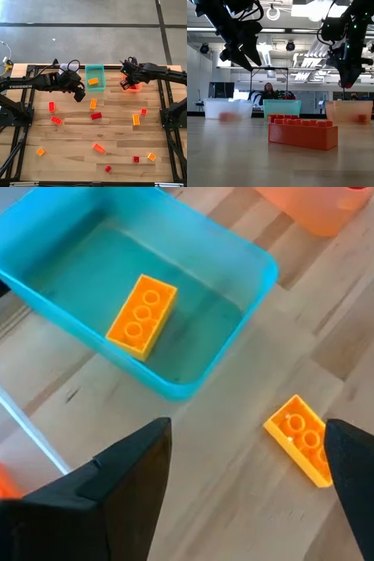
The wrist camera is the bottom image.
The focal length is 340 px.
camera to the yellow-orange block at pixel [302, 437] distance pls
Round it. 24 cm
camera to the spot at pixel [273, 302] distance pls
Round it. 31 cm
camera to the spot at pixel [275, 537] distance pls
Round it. 24 cm
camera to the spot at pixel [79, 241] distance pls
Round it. 32 cm
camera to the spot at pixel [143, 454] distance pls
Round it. 8 cm
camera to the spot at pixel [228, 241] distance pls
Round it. 26 cm
